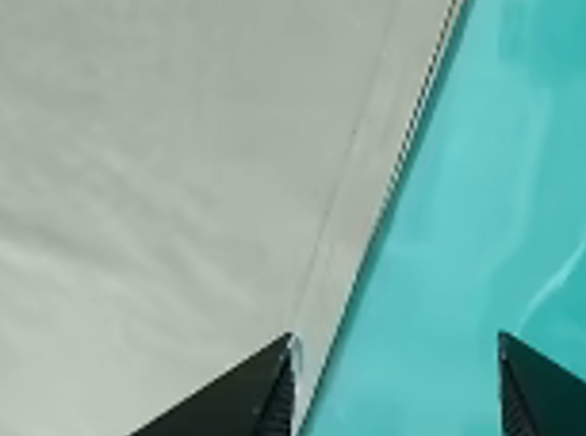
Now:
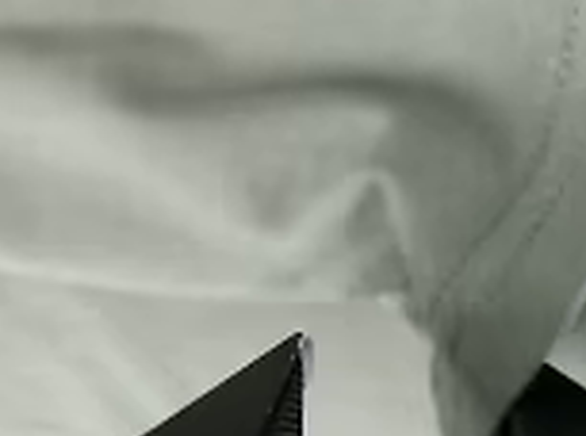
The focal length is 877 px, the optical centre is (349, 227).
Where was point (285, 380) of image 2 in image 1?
on the gripper
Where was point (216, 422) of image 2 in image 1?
on the gripper
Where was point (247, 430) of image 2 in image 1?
on the gripper
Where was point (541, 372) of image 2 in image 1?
on the gripper
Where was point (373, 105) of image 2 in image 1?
out of view
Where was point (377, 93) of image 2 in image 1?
out of view
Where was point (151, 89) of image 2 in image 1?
out of view
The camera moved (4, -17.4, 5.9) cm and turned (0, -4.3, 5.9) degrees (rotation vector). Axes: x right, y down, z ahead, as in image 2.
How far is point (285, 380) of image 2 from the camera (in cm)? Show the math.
Same point in image 1: it moves with the camera, so can't triangulate
Depth ~ 14.2 cm
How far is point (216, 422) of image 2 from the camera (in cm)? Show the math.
Same point in image 1: it moves with the camera, so can't triangulate
Depth ~ 12.4 cm
